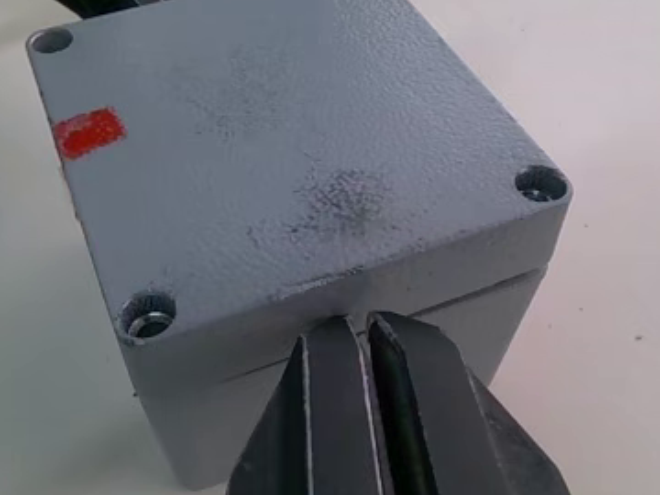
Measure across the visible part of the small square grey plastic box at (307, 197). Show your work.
Real size ≈ 6.8 cm
Opposite edges: (97, 268), (519, 127)
Size in pixels = √((519 − 97)² + (268 − 127)²) = 445 px
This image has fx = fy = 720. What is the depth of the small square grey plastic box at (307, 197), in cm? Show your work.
Distance = focal length × real size / size in pixels = 720 × 6.8 / 445 = 11.0 cm
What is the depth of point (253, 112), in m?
0.116
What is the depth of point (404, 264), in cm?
10.0
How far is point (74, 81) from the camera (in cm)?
12.1
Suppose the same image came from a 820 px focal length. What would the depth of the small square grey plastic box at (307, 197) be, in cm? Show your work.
Distance = focal length × real size / size in pixels = 820 × 6.8 / 445 = 12.5 cm
